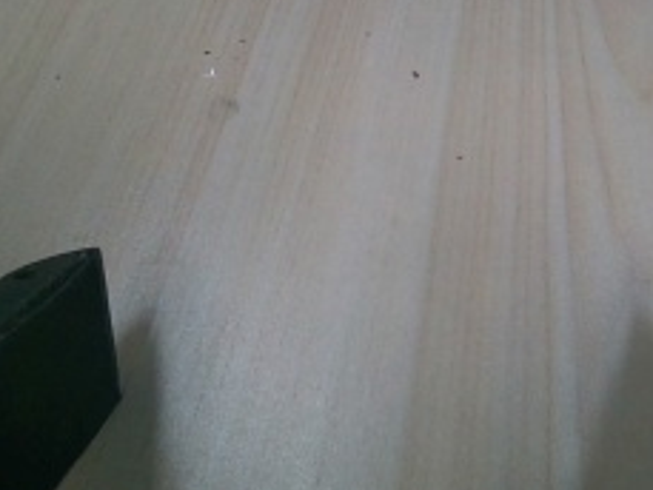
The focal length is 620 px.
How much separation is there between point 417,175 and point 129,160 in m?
0.053

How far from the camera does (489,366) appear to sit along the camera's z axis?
0.316 ft

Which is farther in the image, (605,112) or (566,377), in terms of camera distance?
(605,112)

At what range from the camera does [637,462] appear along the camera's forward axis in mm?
89

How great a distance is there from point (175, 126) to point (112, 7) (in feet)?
0.118

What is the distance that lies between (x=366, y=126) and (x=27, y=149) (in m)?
0.064

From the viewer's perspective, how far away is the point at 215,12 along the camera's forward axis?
13.1 cm

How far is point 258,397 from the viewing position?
9.6 cm

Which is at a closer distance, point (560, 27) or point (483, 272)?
point (483, 272)

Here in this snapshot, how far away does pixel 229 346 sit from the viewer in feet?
0.326

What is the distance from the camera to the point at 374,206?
0.358 feet

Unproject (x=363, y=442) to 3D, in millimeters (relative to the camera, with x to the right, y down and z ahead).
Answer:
(6, 29, 92)

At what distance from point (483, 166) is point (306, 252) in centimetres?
3.6

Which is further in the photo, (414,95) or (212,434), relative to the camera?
(414,95)

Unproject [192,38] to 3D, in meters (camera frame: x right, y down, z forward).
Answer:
(-0.028, -0.043, 0.128)

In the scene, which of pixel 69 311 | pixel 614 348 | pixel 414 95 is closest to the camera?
pixel 69 311

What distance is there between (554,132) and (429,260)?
1.44 inches

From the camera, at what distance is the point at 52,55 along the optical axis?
12.7 centimetres

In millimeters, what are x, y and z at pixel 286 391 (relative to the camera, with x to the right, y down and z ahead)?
(-6, 23, 96)

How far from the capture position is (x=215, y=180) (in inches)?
4.44

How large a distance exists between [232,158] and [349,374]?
4.6 cm

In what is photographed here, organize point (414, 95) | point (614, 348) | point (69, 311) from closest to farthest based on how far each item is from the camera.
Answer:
point (69, 311) → point (614, 348) → point (414, 95)

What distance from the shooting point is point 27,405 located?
6.8cm
